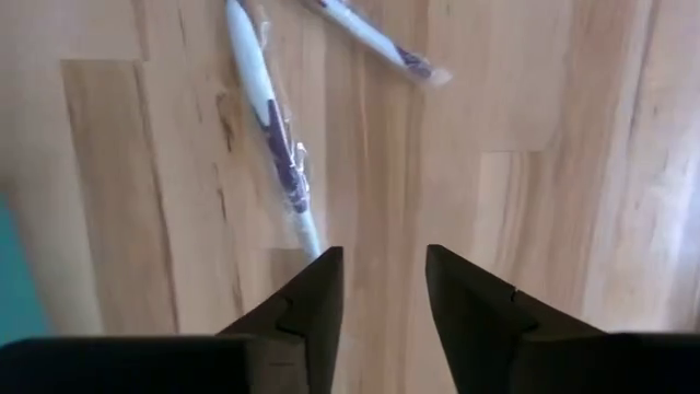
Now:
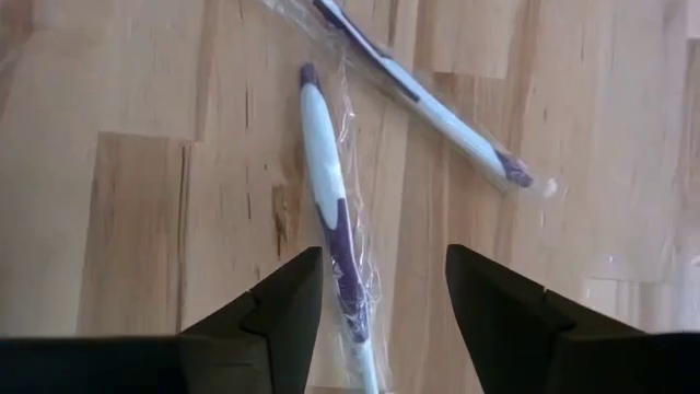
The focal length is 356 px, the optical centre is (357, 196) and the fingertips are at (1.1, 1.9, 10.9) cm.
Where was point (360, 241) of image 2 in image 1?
[292, 132]
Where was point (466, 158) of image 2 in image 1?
[375, 55]
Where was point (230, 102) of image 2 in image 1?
[166, 23]
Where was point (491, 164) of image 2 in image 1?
[395, 61]
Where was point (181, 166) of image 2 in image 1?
[136, 85]
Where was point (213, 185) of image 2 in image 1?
[167, 99]
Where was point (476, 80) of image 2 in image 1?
out of view
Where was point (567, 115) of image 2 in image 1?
[464, 9]
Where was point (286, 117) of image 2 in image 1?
[217, 34]
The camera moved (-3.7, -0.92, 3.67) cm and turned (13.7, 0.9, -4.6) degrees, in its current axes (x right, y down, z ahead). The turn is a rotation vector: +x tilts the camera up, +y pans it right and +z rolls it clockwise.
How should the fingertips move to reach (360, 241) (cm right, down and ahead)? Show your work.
In image 1: (292, 132)
Lens distortion: small
With the camera's turn undone = (292, 132) rotated by (-13.7, -0.9, 4.6) degrees = (289, 213)
Parallax in x = 289 - 360 = -71 px
Pixels from centre = 289 - 357 = -68 px
Depth = (focal length * move right - pixels from centre * move ahead) / parallax = (356 * (-3.7) - (-68) * 3.67) / (-71) = (-1317.2 - (-249.56)) / (-71) = -1067.64 / (-71) = 15.0 cm
Right of the camera = (x - centre x) * depth / focal length = (360 - 357) * 15.0 / 356 = 0.1 cm
Down from the camera = (y - centre y) * depth / focal length = (241 - 196) * 15.0 / 356 = 1.9 cm
From the fingertips = (right, down, depth) - fingertips = (0.1, 1.9, 15.0) - (1.1, 1.9, 10.9) = (-1.0, 0.0, 4.1) cm
Between the fingers? no
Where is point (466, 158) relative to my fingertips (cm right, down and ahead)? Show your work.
In image 1: (375, 55)
Lens distortion: small
With the camera's turn undone = (375, 55) rotated by (-13.7, -0.9, 4.6) degrees = (376, 148)
Parallax in x = 376 - 466 = -90 px
Pixels from centre = 376 - 357 = 19 px
Depth = (focal length * move right - pixels from centre * move ahead) / parallax = (356 * (-3.7) - 19 * 3.67) / (-90) = (-1317.2 - 69.73) / (-90) = -1386.93 / (-90) = 15.4 cm
Right of the camera = (x - centre x) * depth / focal length = (466 - 357) * 15.4 / 356 = 4.7 cm
Down from the camera = (y - centre y) * depth / focal length = (158 - 196) * 15.4 / 356 = -1.6 cm
From the fingertips = (right, down, depth) - fingertips = (4.7, -1.6, 15.4) - (1.1, 1.9, 10.9) = (3.6, -3.5, 4.5) cm
Between the fingers? no
